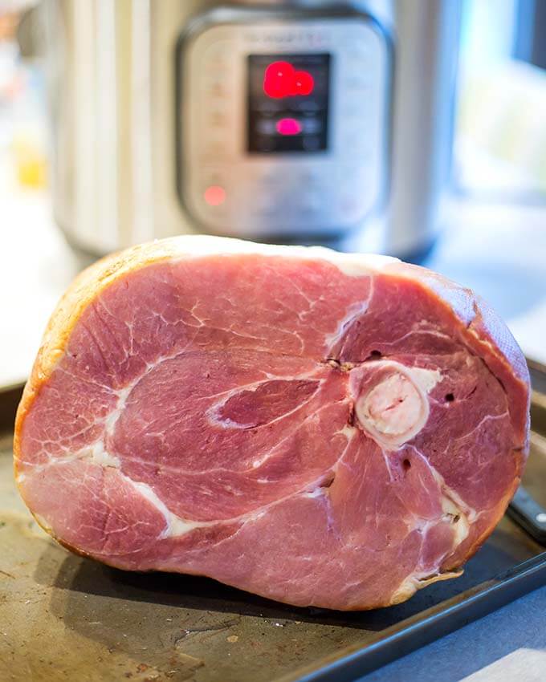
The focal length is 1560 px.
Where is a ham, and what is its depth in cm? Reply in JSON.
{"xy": [275, 420], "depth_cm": 70.8}
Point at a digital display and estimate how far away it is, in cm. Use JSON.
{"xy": [287, 103], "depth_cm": 93.8}
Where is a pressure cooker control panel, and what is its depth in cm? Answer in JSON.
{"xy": [283, 125], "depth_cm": 94.1}
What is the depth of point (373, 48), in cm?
93.6
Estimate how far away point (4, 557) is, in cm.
73.9
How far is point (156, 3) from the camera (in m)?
0.911
